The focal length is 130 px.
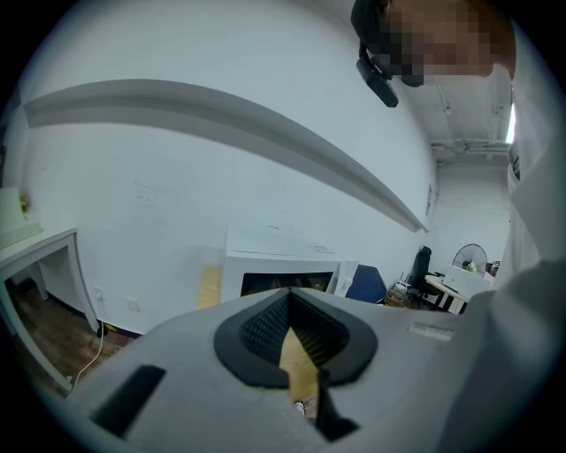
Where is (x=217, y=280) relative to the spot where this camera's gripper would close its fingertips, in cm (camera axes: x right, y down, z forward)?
(-29.8, 18.9, 40.3)

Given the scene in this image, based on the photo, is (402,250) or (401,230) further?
(402,250)

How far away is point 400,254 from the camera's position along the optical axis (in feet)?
5.513

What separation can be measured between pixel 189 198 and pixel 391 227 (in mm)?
1898

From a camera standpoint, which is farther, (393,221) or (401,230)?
(401,230)

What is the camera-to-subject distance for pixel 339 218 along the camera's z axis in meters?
0.932

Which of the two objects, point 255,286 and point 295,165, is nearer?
point 255,286

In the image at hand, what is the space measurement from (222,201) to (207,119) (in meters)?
0.415

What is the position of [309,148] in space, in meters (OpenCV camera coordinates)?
(0.143, -0.447, 0.711)

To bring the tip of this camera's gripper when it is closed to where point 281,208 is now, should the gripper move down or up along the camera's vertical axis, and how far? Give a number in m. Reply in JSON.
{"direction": "up", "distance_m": 0.144}

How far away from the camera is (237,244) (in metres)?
0.321

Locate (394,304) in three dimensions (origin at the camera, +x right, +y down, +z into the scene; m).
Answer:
(1.574, 1.158, 1.425)

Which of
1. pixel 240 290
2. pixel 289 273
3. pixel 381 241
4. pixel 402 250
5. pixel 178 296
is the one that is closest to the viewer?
pixel 240 290

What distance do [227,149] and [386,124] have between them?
1.187 metres

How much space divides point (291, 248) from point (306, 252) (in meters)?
0.047

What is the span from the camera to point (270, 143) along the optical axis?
634 mm

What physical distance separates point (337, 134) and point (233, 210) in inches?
26.14

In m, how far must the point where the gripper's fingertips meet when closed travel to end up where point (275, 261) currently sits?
0.187

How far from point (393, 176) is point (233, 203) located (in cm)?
121.5

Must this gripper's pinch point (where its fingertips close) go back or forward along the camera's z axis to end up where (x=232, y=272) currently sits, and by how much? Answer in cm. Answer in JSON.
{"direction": "forward", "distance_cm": 14.7}

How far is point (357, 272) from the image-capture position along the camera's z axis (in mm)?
917

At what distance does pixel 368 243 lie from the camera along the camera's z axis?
1171 millimetres

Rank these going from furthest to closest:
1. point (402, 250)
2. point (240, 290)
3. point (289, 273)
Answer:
point (402, 250)
point (289, 273)
point (240, 290)

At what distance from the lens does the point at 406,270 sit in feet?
6.781

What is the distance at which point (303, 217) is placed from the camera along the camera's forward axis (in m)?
0.803

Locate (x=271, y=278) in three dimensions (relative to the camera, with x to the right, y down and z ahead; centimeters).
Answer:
(-3.4, 12.7, 30.0)

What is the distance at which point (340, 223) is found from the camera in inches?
37.41
